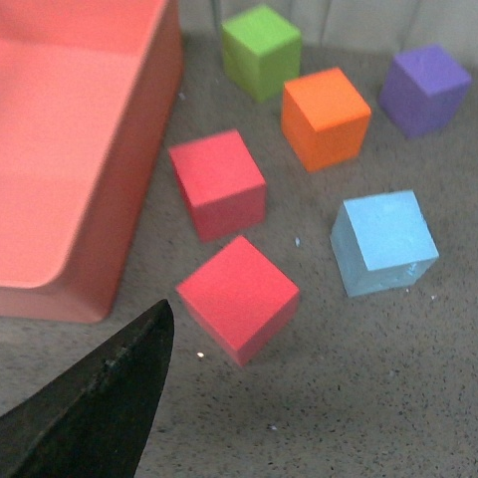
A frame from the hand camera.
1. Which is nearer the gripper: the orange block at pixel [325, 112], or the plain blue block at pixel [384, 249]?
plain blue block
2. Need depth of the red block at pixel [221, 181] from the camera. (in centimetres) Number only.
30.4
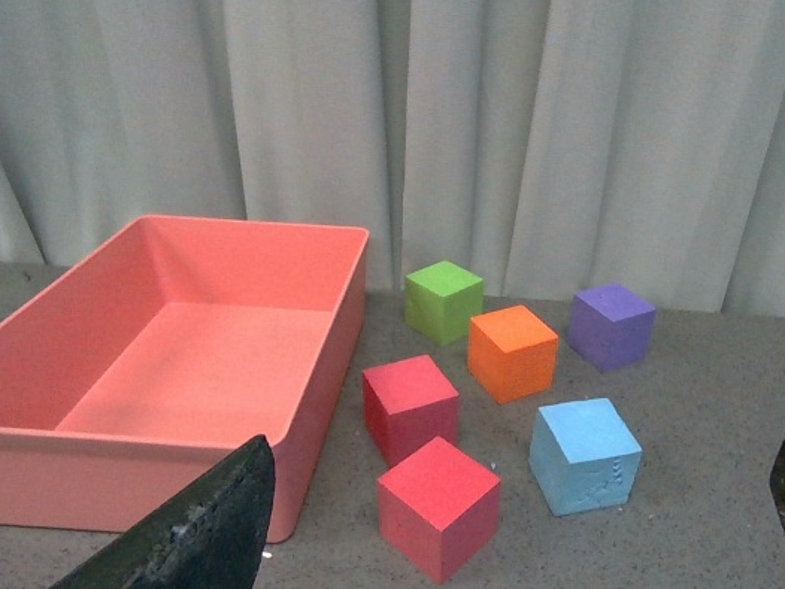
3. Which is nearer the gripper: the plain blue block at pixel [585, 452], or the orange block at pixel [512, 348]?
plain blue block
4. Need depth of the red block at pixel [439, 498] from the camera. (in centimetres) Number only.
37.9
